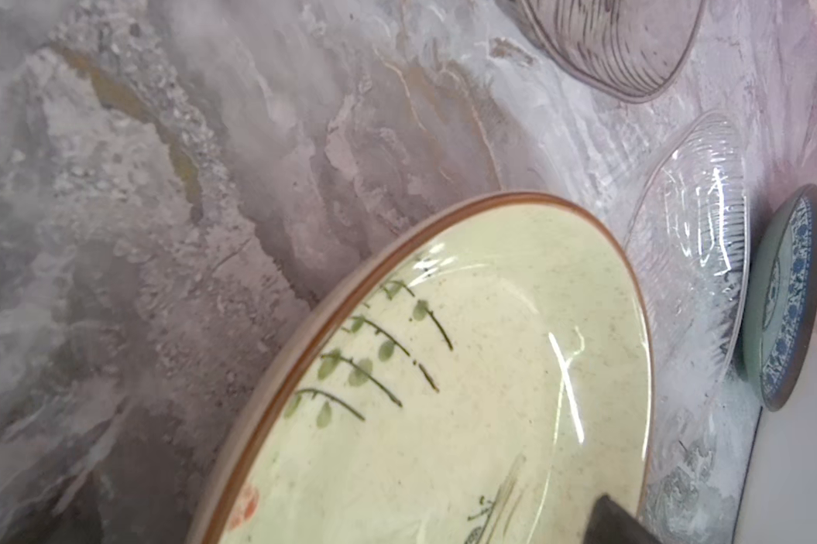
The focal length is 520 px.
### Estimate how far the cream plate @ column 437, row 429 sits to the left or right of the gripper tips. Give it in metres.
Right by 0.03 m.

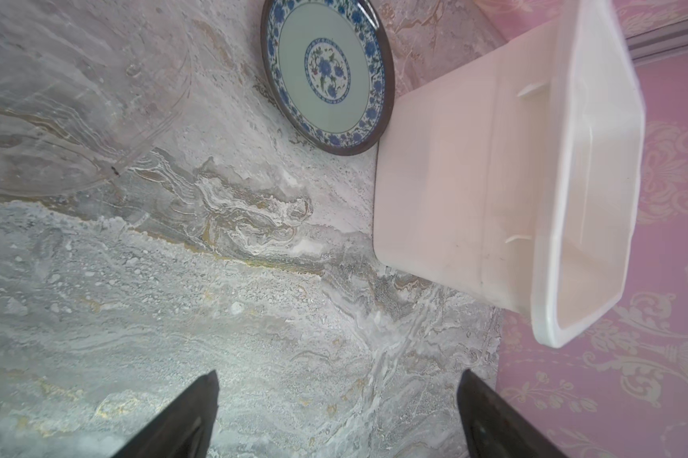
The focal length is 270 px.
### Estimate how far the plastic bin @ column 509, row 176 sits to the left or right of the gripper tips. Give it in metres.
Right by 0.12 m.

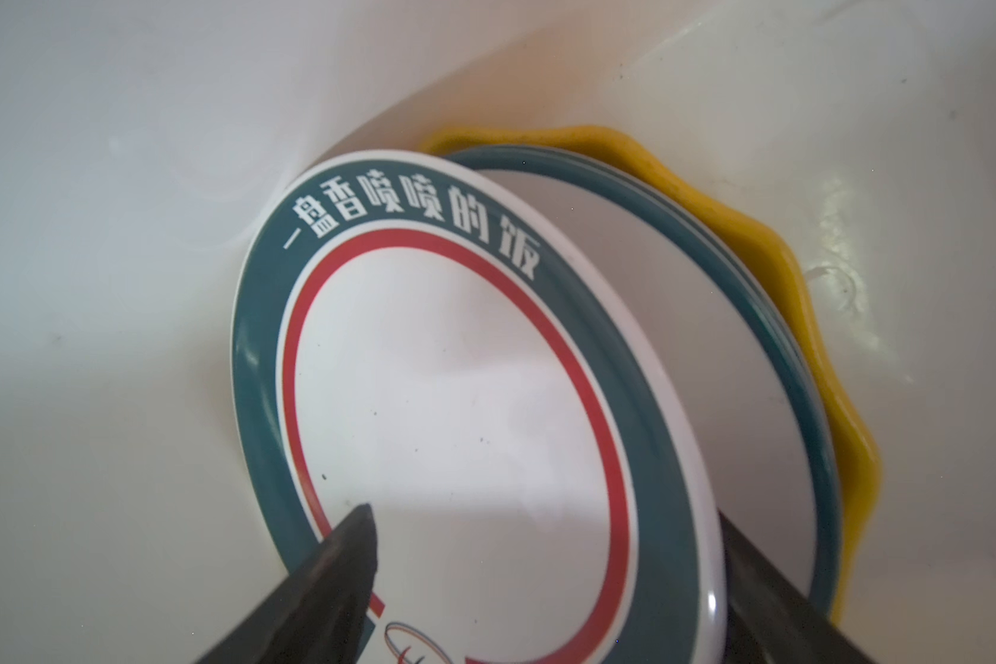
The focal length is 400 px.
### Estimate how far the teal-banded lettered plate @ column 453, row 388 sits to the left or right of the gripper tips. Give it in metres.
Left by 0.02 m.

